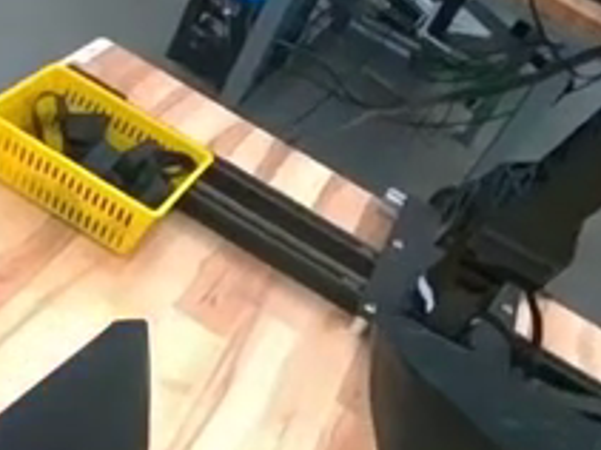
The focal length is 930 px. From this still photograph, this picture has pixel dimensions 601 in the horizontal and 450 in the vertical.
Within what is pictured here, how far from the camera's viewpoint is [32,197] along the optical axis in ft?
2.201

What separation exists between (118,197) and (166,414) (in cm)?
15.9

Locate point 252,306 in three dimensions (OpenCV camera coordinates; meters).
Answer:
(-0.039, 0.061, 0.702)

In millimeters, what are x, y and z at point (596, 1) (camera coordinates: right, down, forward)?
(573, -441, 1878)

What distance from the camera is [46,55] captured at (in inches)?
96.10

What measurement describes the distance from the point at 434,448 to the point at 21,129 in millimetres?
658

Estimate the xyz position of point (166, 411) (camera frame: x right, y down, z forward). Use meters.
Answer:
(-0.086, 0.118, 0.583)

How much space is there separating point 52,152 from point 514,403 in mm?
593

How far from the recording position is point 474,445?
0.263 ft

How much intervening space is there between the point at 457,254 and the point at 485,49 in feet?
8.643

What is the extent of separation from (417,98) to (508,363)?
215.0 cm

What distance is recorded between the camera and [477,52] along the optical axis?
3.177 meters

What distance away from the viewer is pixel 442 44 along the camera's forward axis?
309.6 centimetres

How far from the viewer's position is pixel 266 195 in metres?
0.796

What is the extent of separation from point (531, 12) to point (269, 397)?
1.388 meters

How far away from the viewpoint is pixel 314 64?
2.661 metres

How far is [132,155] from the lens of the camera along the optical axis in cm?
70.5

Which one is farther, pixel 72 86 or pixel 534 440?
pixel 72 86

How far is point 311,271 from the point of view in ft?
2.457
